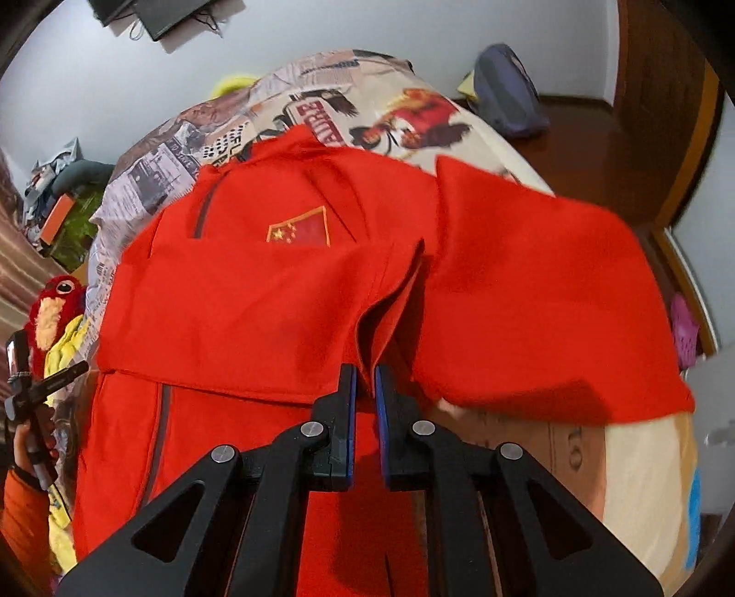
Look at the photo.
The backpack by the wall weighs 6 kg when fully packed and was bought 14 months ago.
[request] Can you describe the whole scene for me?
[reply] A red zip-up garment is spread out on a bed, with one sleeve folded across its front and the other stretched to the right. The black jaws of a gripper point at it from the bottom of the view, and another handheld device is at the left edge. Behind the bed are a pale wall, a backpack and a brown floor, with a pile of assorted things to the left.
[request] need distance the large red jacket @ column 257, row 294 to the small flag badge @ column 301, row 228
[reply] Straight line: 0.066 m.
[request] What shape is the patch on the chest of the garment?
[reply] Like a shield
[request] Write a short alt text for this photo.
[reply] A gripper reaches over a bright piece of clothing laid out on a bed with a printed cover.
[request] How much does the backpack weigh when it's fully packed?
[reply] It weighs 6 kg when fully packed.
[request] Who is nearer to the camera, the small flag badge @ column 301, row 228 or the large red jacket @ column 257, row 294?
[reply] The large red jacket is nearer.
